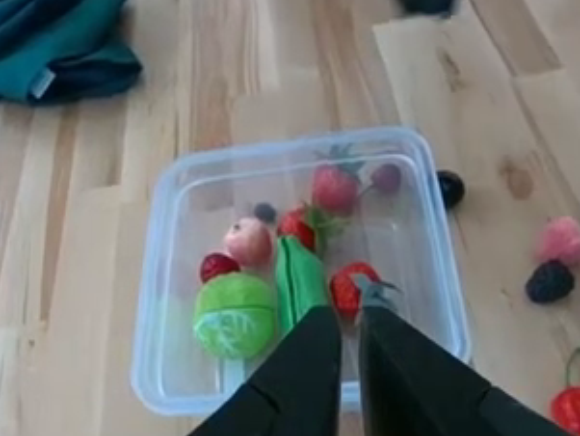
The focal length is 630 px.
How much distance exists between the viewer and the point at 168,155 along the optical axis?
51.8 cm

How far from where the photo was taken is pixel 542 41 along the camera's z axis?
1.703 ft

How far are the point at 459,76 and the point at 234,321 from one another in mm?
286

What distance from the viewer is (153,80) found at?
1.912ft

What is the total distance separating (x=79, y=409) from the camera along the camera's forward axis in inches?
15.14

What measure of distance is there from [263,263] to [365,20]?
281 millimetres

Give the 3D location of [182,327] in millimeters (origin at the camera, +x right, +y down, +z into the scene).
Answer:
(-70, 70, 402)

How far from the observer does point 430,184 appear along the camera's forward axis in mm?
426

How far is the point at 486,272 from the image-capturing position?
0.395 meters

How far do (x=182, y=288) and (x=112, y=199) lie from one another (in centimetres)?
12.1

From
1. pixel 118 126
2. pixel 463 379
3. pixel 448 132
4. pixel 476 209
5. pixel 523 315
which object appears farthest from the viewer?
pixel 118 126

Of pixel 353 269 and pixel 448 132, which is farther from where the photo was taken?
pixel 448 132

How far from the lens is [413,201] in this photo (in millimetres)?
438

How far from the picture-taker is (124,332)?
41.7cm

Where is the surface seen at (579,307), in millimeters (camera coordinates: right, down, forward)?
(173, 54, 369)

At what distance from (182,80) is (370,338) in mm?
514

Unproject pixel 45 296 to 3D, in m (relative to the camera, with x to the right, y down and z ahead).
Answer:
(-0.176, 0.056, 0.450)

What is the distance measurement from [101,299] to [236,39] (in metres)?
0.289

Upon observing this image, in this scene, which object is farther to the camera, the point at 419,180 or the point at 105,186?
the point at 105,186

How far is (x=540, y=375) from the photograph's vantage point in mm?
347

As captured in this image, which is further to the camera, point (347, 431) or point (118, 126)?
point (118, 126)

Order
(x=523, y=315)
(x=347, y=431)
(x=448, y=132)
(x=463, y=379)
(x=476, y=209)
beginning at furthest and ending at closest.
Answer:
(x=448, y=132) > (x=476, y=209) > (x=523, y=315) > (x=347, y=431) > (x=463, y=379)

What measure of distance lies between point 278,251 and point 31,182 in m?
0.245
